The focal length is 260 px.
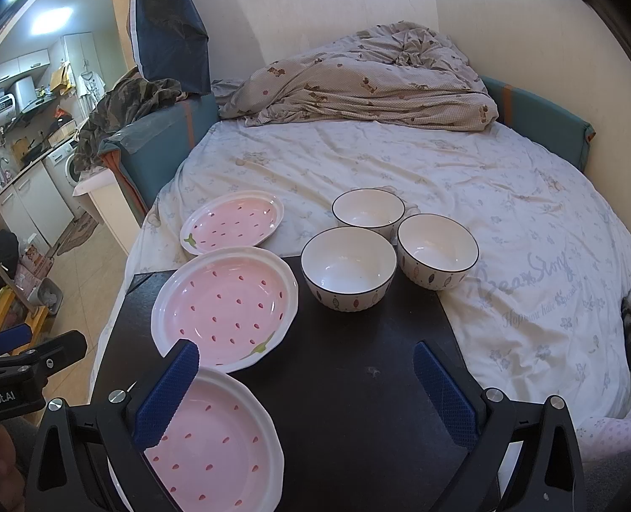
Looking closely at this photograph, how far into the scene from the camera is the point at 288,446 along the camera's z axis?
0.199 meters

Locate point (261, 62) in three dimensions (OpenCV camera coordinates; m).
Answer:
(-0.314, -1.191, 1.244)

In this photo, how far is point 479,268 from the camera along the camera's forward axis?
0.319 m

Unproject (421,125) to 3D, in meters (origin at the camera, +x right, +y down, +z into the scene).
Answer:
(0.391, -0.485, 0.816)

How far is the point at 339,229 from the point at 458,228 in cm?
17.2

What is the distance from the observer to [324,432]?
208mm

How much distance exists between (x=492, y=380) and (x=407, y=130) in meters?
0.806

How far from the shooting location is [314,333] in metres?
0.293

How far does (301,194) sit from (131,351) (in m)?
0.421

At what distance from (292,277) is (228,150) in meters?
0.643

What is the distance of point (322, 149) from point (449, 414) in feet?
2.315

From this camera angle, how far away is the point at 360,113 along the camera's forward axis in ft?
2.914

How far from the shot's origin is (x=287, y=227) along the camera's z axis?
451 mm

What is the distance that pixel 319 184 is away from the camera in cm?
53.9

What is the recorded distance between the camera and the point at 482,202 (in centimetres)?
43.4

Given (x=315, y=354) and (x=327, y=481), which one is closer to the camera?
(x=327, y=481)

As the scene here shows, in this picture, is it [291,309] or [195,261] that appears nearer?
[291,309]

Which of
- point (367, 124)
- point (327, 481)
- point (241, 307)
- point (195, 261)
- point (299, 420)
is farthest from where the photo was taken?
point (367, 124)

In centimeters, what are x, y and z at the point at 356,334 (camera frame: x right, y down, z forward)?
(4.7, 9.0, 28.7)

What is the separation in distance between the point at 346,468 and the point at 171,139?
0.871m

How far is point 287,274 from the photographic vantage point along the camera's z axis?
328 mm

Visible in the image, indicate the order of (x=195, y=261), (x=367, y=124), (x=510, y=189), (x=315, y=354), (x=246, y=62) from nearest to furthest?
(x=315, y=354) → (x=195, y=261) → (x=510, y=189) → (x=367, y=124) → (x=246, y=62)

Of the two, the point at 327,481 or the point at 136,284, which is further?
the point at 136,284
